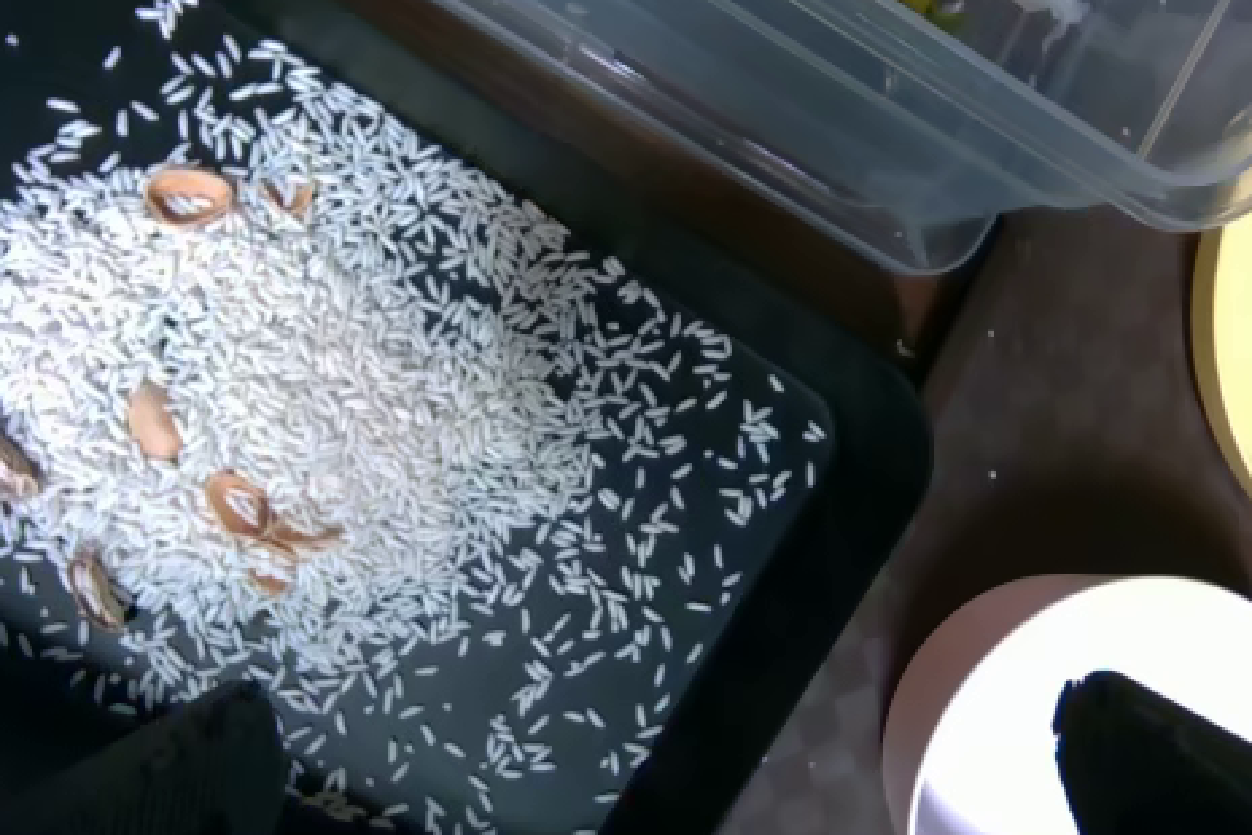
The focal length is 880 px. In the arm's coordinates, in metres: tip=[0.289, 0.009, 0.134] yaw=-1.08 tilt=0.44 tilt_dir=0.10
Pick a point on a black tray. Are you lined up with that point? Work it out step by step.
Black tray: pixel (809, 585)
Going straight down, the gripper lands at: (566, 512)
Gap right in the picture ≈ 0.063 m
Gap up in the picture ≈ -0.019 m
Picture right, in the arm's axes = (cos(yaw), sin(yaw)) = (cos(-1.08), sin(-1.08)) = (0.471, -0.882)
Picture up, in the arm's axes = (-sin(yaw), cos(yaw)) = (0.882, 0.471)
Move = gap right × picture right + gap up × picture up = 0.063 × (0.471, -0.882) + (-0.019) × (0.882, 0.471) = (0.013, -0.065) m
New position = tip + move = (0.289, 0.009) + (0.013, -0.065) = (0.302, -0.056) m
Distance to move = √(0.013² + (-0.065)²) = 0.066 m
Lined up (within 0.02 m)? 0.066 ≥ 0.02, so no
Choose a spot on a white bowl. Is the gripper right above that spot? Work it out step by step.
White bowl: pixel (1204, 637)
Going straight down, the gripper lands at: (566, 512)
Gap right in the picture ≈ 0.169 m
Gap up in the picture ≈ -0.031 m
Picture right, in the arm's axes = (cos(yaw), sin(yaw)) = (cos(-1.08), sin(-1.08)) = (0.471, -0.882)
Picture up, in the arm's axes = (-sin(yaw), cos(yaw)) = (0.882, 0.471)
Move = gap right × picture right + gap up × picture up = 0.169 × (0.471, -0.882) + (-0.031) × (0.882, 0.471) = (0.052, -0.164) m
New position = tip + move = (0.289, 0.009) + (0.052, -0.164) = (0.341, -0.155) m
Distance to move = √(0.052² + (-0.164)²) = 0.172 m
Lined up (within 0.02 m)? 0.172 ≥ 0.02, so no
